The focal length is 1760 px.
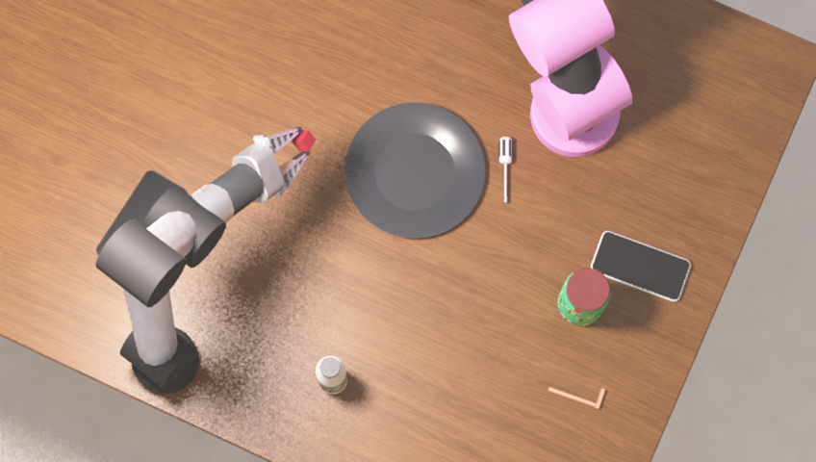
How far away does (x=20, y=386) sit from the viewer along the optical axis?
3.588 m

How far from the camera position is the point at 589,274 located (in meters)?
2.650

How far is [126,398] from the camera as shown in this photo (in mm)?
3584

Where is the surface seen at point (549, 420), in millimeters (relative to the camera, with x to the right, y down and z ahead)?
(219, 292, 2720)

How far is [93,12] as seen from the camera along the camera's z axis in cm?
286.6

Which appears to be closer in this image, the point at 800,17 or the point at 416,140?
the point at 416,140

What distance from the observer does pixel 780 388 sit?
3597mm

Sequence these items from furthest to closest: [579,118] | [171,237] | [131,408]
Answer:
[131,408] > [579,118] > [171,237]

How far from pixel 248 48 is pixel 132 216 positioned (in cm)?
33.3

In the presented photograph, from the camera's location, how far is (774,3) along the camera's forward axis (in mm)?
3786

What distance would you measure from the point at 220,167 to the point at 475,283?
0.446 metres

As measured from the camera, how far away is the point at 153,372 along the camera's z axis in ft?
8.563

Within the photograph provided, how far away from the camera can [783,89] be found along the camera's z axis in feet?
9.328

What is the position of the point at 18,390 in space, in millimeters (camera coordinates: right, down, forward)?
(-793, 324, 3586)

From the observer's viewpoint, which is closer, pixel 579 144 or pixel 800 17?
pixel 579 144

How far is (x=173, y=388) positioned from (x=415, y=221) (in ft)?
1.500

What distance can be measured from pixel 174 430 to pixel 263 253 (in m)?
0.908
